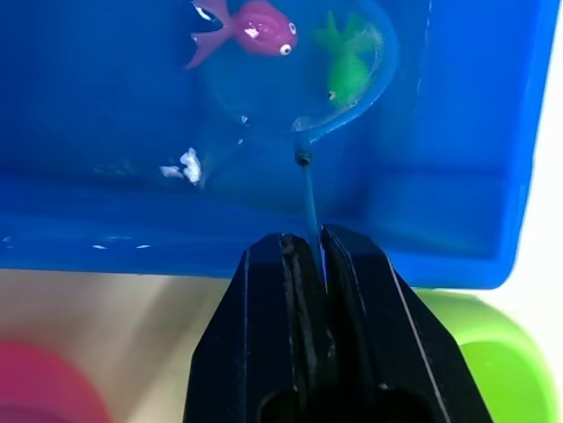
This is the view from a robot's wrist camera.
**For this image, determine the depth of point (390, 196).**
about 185 millimetres

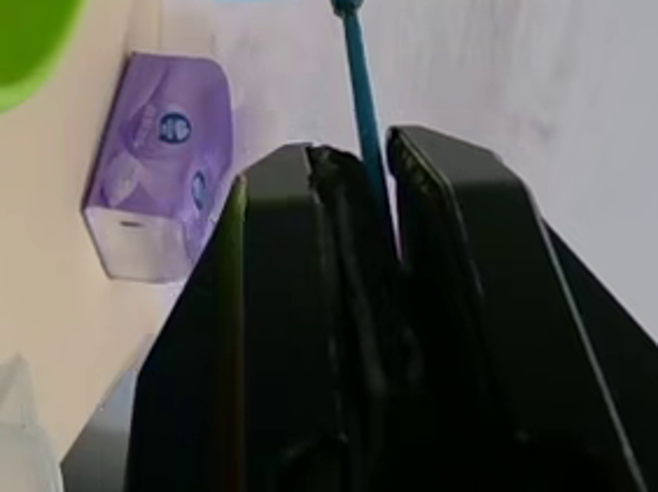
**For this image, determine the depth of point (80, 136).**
about 537 millimetres

